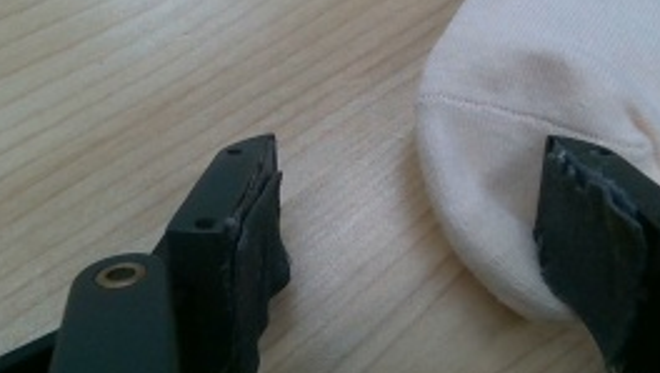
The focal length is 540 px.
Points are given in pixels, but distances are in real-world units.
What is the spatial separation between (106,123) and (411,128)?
0.225ft

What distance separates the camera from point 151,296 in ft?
0.208

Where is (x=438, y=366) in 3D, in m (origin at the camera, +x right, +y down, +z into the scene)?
(0.020, 0.033, 0.099)

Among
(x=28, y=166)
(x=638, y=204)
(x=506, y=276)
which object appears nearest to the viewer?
(x=638, y=204)

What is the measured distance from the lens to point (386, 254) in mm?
109

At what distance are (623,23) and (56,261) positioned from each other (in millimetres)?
131

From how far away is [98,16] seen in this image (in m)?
0.137

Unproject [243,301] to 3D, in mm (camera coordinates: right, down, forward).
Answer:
(-11, 15, 72)

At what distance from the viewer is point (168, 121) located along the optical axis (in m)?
0.123

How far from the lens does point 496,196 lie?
9.6cm

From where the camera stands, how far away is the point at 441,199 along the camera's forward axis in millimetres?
97

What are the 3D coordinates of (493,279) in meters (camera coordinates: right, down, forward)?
(0.029, 0.016, 0.095)

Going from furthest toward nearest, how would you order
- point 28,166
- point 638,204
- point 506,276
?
point 28,166 → point 506,276 → point 638,204

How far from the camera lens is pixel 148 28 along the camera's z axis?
0.135m

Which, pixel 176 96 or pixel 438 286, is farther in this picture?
pixel 176 96

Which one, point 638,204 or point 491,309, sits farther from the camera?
point 491,309

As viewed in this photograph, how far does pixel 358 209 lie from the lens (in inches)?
4.47

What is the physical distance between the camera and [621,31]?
0.380ft

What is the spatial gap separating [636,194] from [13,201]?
0.115m

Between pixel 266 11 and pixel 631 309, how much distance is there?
0.353 ft

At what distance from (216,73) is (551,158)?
0.079 m

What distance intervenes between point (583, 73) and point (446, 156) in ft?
0.104

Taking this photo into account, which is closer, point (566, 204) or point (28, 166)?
point (566, 204)
